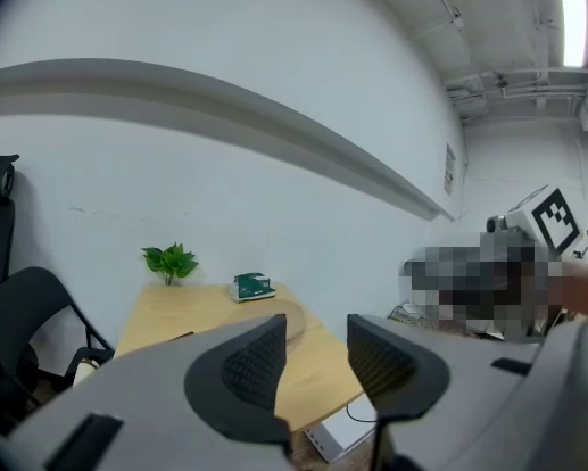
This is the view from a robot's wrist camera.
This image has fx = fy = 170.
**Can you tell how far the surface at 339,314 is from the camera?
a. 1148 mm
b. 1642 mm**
a

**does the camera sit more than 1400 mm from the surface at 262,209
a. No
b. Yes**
a

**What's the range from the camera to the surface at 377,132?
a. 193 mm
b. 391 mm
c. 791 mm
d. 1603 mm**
c

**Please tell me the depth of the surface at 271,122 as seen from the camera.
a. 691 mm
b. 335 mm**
a

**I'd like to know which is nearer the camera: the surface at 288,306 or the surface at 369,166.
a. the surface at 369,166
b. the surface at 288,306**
b

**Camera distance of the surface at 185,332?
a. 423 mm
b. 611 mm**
a

